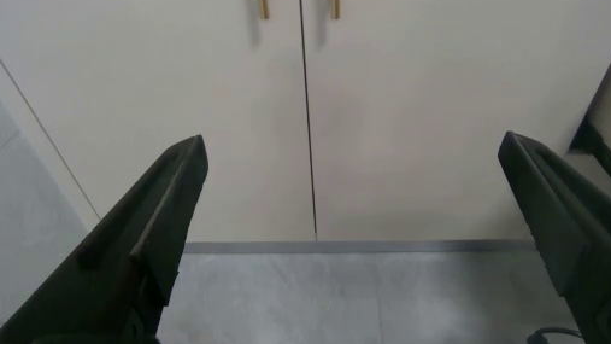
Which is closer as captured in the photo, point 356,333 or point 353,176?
point 353,176

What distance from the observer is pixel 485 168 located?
65.0 centimetres

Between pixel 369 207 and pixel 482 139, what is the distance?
0.235 meters

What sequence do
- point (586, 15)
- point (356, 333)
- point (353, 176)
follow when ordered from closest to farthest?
point (586, 15) < point (353, 176) < point (356, 333)

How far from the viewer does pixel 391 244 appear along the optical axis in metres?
0.889

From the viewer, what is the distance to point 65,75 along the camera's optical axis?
0.549 m

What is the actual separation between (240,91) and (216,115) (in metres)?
0.058

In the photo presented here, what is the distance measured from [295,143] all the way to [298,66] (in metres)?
0.134

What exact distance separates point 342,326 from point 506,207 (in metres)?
0.398

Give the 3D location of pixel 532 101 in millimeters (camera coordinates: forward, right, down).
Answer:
(555, 333, -102)

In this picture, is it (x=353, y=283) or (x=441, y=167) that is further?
(x=353, y=283)

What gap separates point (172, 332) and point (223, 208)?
0.292 m

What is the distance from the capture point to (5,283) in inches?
23.88

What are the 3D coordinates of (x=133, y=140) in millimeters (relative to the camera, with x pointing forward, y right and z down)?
(626, -268, -49)

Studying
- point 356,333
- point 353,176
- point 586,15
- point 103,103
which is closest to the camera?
point 586,15

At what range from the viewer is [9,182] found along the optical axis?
1.984 feet

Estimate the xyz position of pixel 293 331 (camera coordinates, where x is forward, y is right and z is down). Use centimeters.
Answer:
(80.0, -2.3, 32.2)

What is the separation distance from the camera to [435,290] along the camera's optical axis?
2.743 ft

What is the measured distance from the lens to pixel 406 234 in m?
0.786

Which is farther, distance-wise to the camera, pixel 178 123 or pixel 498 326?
pixel 498 326

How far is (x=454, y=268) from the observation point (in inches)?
34.16

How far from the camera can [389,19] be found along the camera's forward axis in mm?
482

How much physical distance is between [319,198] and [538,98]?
1.271 feet
